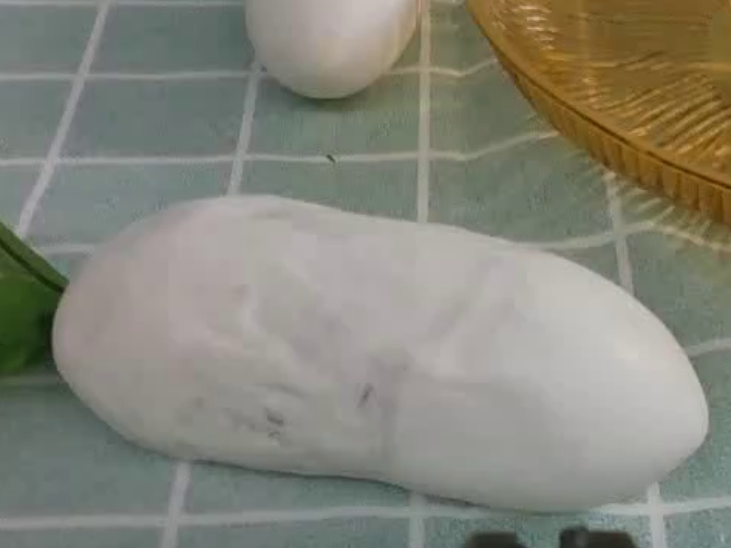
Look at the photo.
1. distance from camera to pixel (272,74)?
~373 mm
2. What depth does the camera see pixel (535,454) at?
~246 mm
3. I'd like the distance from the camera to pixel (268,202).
~272 mm
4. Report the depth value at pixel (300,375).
~248 mm
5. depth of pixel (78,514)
~279 mm
